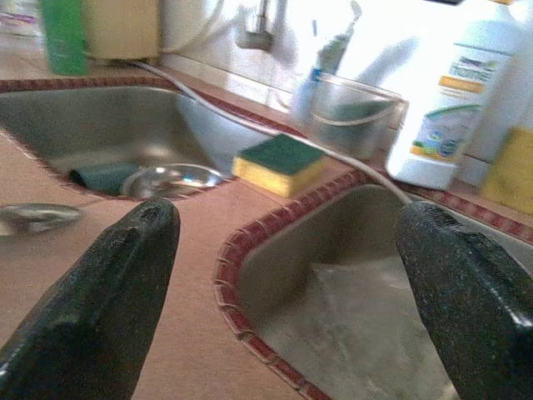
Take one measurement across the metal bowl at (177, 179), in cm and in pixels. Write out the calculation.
Actual size ≈ 13.5 cm
Opposite edges: (122, 186), (221, 175)
Size in the image = √((221 − 122)² + (186 − 175)²) = 100 px
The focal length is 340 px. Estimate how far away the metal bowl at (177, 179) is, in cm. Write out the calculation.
Depth = focal length × actual size ÷ size in the image = 340 × 13.5 ÷ 100 = 45.9 cm
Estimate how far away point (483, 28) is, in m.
0.327
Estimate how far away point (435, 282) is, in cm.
7.9
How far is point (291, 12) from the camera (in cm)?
54.6
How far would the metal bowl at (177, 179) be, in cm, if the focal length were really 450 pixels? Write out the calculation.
Depth = focal length × actual size ÷ size in the image = 450 × 13.5 ÷ 100 = 60.8 cm
